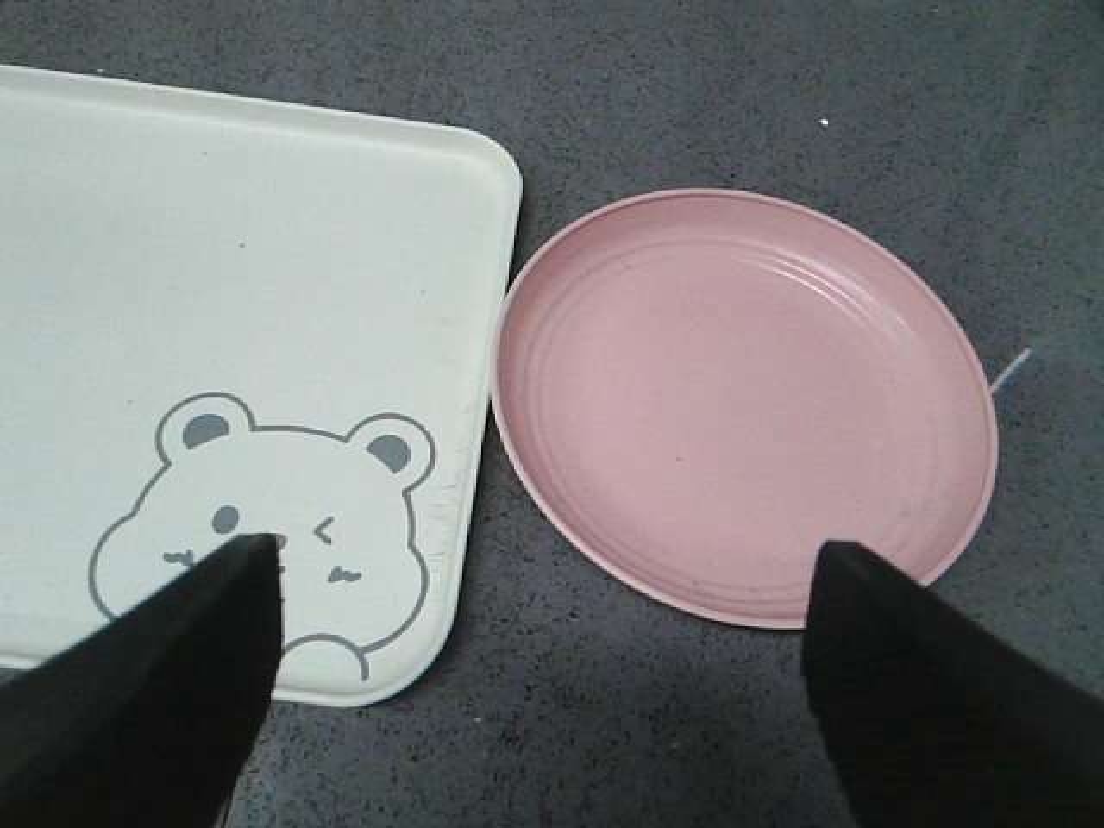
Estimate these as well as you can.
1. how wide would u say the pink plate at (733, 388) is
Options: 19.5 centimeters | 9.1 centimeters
19.5 centimeters
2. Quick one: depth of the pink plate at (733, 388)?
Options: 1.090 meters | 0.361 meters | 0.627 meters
0.361 meters
